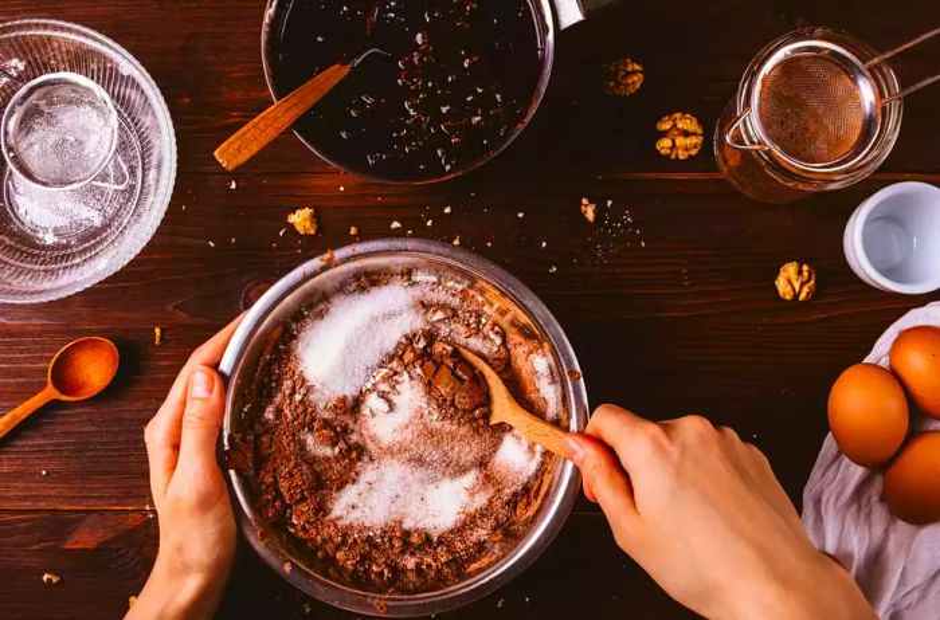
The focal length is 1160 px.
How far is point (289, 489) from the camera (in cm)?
63.9
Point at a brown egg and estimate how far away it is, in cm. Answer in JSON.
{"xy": [868, 414], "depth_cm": 63.1}
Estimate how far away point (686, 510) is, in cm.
55.8
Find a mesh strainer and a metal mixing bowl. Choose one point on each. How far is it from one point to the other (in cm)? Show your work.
Mesh strainer: at (819, 106), depth ≈ 66.2 cm
Metal mixing bowl: at (320, 287), depth ≈ 64.2 cm
Difference across the image ≈ 30.0 cm
Depth difference = 66.2 − 64.2 = 2.0 cm
Distance = √(difference across the image² + depth difference²) = √(30.0² + 2.0²) = 30.1 cm
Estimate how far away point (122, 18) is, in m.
0.680
